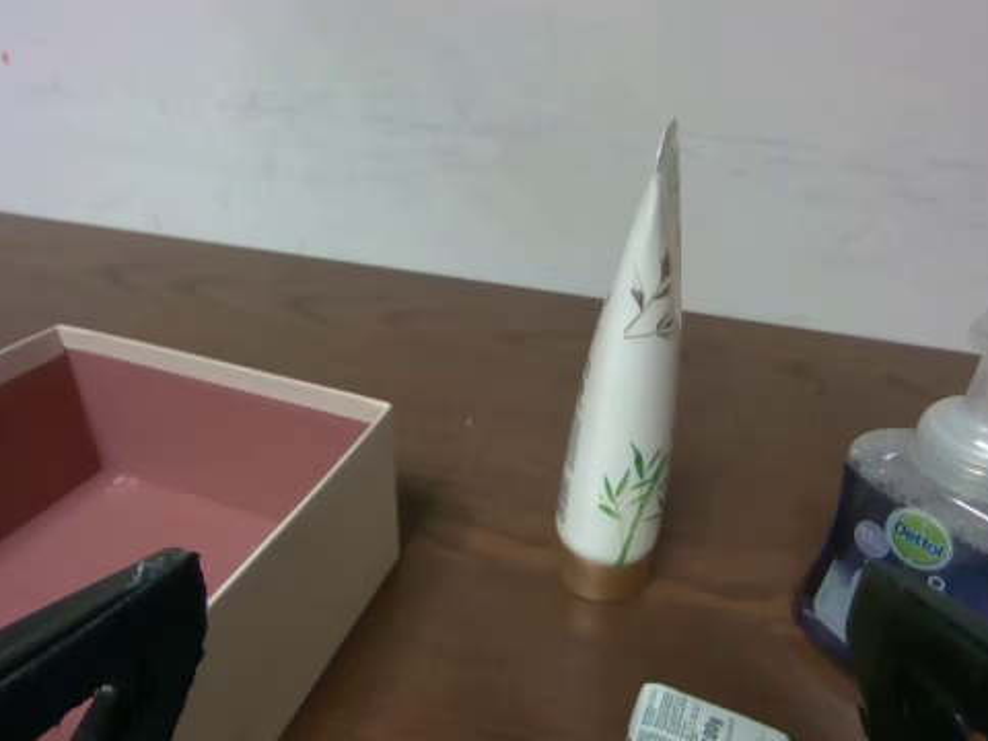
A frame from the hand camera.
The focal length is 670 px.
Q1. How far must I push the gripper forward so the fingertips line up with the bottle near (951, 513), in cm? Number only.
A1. 12.2

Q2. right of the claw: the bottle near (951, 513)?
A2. Yep

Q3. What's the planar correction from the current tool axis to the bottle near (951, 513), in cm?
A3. 15.3 right, 7.4 down

